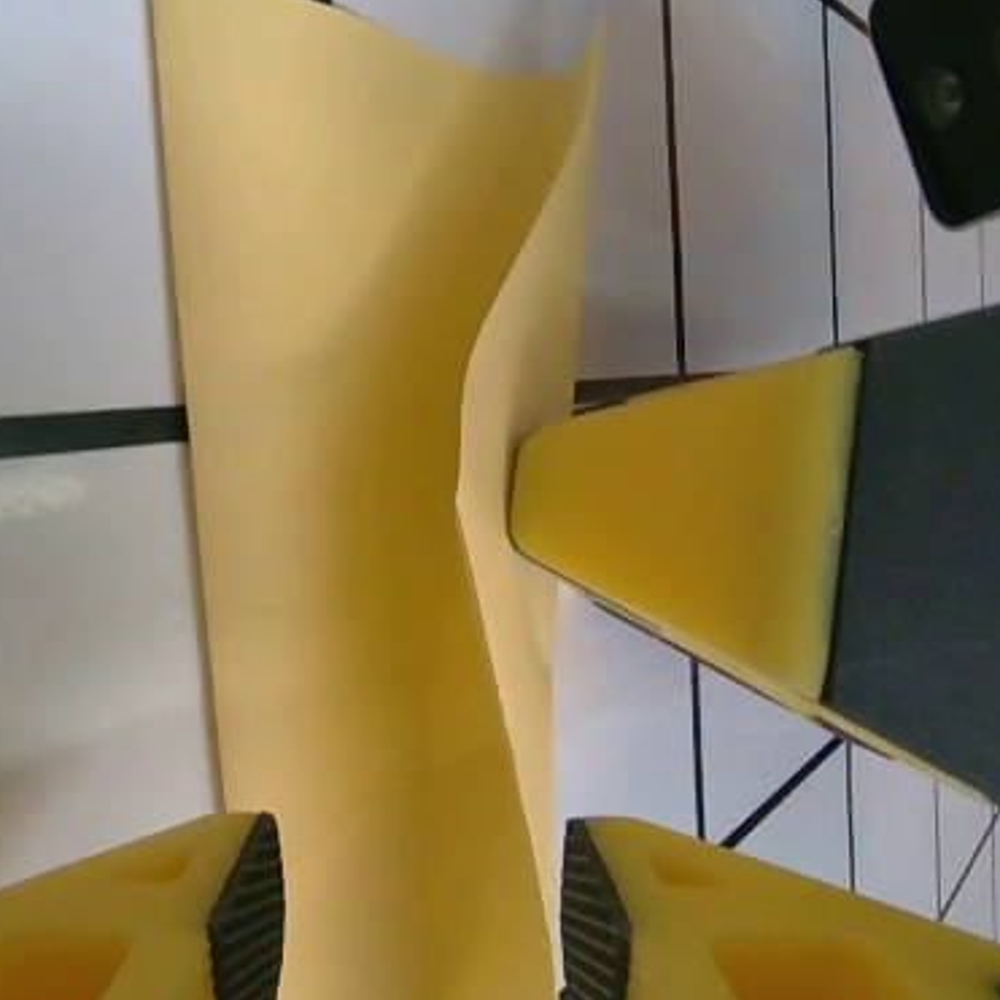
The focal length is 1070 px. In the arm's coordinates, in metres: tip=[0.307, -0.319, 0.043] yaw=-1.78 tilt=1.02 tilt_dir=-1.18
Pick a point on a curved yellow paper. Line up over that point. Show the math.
Curved yellow paper: pixel (378, 198)
Where the gripper would land: (176, 803)
Error right in the image ≈ 0.028 m
Error up in the image ≈ 0.071 m
Image right, in the arm's axes = (cos(yaw), sin(yaw)) = (cos(-1.78), sin(-1.78)) = (-0.208, -0.978)
Image up, in the arm's axes = (-sin(yaw), cos(yaw)) = (0.978, -0.208)
Move = error right × image right + error up × image up = 0.028 × (-0.208, -0.978) + 0.071 × (0.978, -0.208) = (0.064, -0.042) m
New position = tip + move = (0.307, -0.319) + (0.064, -0.042) = (0.371, -0.361) m
Length of the move = √(0.064² + (-0.042)²) = 0.077 m
Already lined up (within 0.02 m)? 0.077 ≥ 0.02, so no
